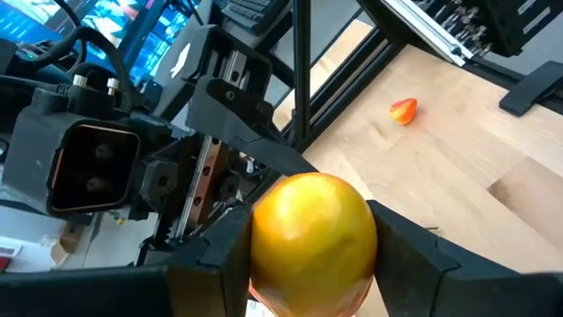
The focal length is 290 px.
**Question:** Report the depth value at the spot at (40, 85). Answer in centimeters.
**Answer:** The camera is separated from the spot at (40, 85) by 16.2 centimeters.

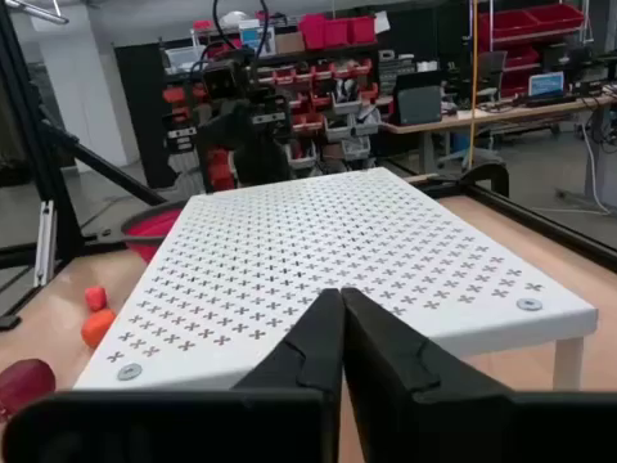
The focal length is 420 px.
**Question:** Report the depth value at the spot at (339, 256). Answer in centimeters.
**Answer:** The camera is separated from the spot at (339, 256) by 25.1 centimeters.

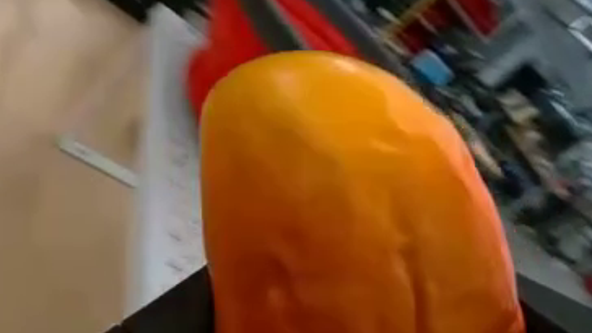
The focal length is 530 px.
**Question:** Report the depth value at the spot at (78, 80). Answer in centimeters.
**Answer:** The camera is separated from the spot at (78, 80) by 46.4 centimeters.

